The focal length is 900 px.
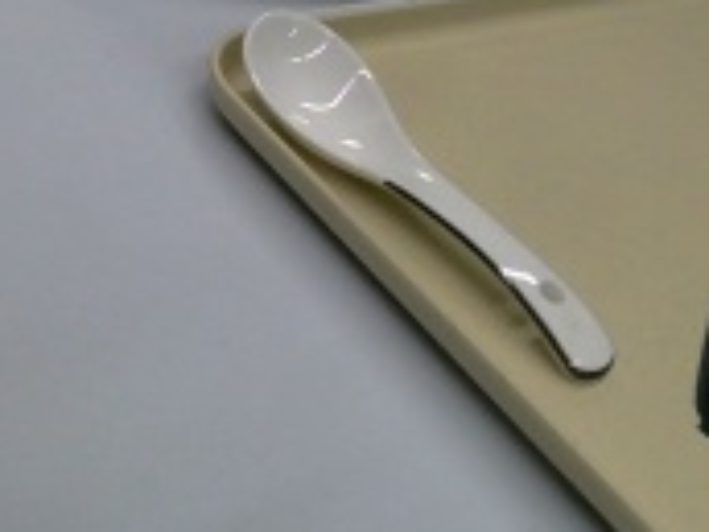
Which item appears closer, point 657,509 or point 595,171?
point 657,509

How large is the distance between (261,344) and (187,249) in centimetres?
3.3

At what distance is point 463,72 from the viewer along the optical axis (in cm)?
32.6

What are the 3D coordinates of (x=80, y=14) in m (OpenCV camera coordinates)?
(-0.092, -0.085, 0.287)

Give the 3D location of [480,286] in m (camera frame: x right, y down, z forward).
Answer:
(0.030, 0.005, 0.238)

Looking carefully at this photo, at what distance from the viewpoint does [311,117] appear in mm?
253

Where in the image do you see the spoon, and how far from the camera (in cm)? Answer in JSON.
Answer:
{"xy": [422, 175], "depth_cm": 24.7}

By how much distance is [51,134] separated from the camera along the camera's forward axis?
235 millimetres

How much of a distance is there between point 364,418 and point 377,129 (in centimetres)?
9.4

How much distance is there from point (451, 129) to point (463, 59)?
0.170ft

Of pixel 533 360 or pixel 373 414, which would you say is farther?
pixel 533 360

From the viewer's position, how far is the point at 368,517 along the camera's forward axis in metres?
0.178

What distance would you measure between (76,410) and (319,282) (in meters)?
0.072

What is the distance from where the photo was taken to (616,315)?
0.810 feet

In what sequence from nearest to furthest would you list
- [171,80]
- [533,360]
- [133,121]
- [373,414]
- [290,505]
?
[290,505]
[373,414]
[533,360]
[133,121]
[171,80]

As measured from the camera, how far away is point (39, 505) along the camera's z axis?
15.6cm

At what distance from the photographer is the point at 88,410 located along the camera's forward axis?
6.87 inches

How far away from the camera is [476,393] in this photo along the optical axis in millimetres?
212
